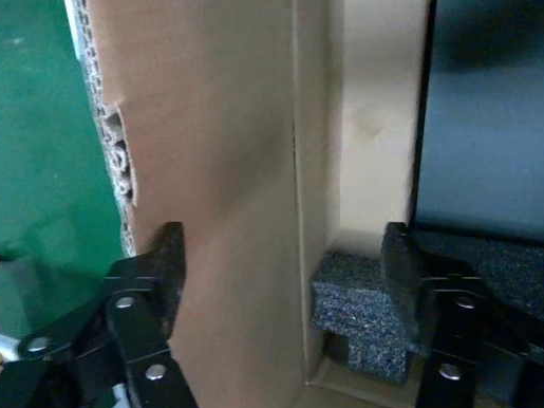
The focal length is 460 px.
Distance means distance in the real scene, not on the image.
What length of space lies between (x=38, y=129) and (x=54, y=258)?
0.540 meters

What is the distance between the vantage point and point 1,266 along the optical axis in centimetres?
186.2

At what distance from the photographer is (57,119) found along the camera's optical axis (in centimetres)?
131.1

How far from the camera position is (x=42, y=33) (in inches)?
46.69

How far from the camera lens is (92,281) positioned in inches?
64.61

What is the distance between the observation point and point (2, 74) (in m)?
1.313

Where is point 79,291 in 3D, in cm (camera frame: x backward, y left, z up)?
(-170.9, 73.8, -33.4)

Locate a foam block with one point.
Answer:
(359, 304)

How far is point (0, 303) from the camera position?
2029 millimetres

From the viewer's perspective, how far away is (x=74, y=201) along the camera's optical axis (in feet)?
4.788

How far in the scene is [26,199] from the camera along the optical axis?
155.6 centimetres

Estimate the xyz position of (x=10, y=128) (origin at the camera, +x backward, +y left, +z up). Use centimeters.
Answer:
(-141.3, 82.7, 23.9)
